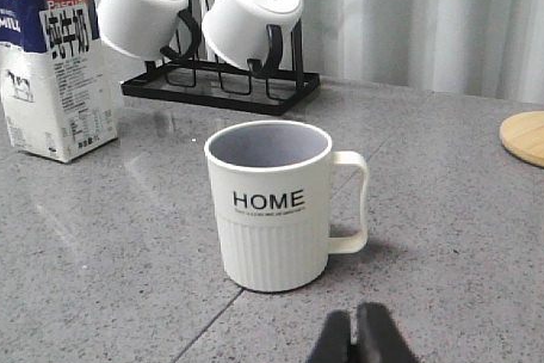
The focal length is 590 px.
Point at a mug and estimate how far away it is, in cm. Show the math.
Position in the image: (270, 242)
Edge pixels: (279, 120), (306, 282)
Size in the image = sqrt((306 - 279)^2 + (282 - 120)^2) = 164 px
Actual size ≈ 11.3 cm
Distance = focal length * actual size / size in the image = 590 * 11.3 / 164 = 40.7 cm
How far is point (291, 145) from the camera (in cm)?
41.2
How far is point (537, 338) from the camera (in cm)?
36.5
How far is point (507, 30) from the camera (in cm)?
76.3
